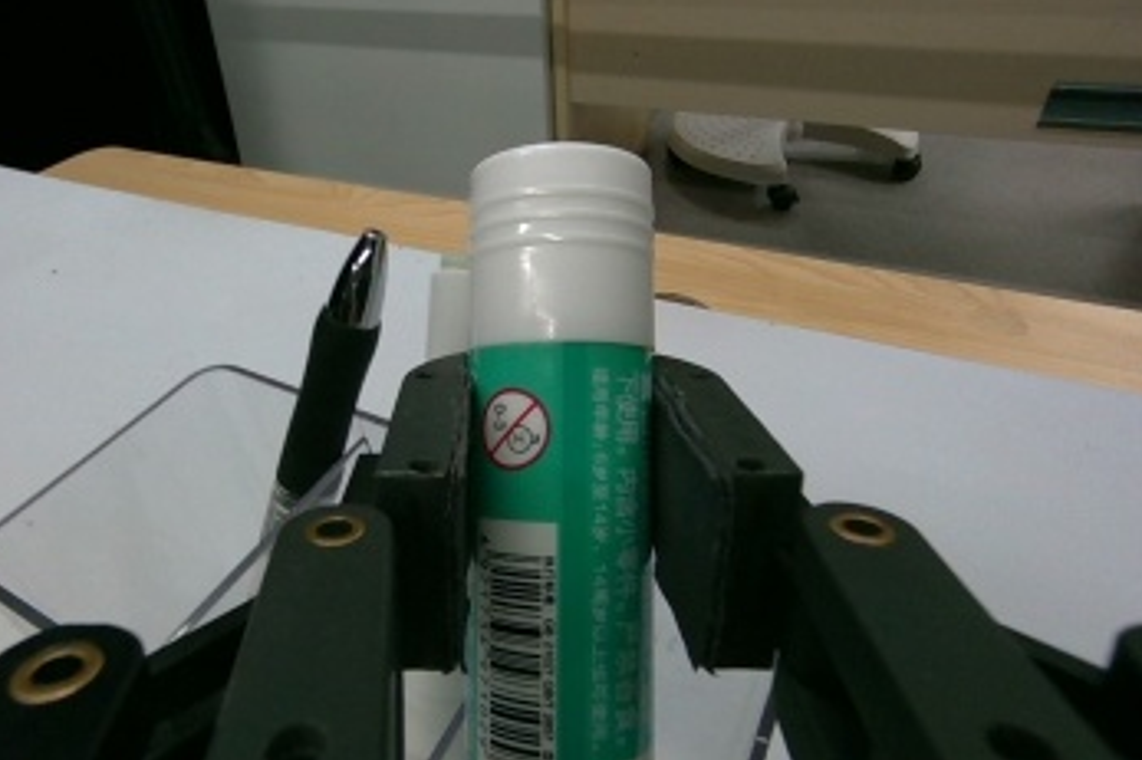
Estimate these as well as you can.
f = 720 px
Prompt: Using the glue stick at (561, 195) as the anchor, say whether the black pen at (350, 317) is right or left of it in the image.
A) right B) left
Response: B

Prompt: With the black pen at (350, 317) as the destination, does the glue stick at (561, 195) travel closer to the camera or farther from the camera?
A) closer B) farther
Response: B

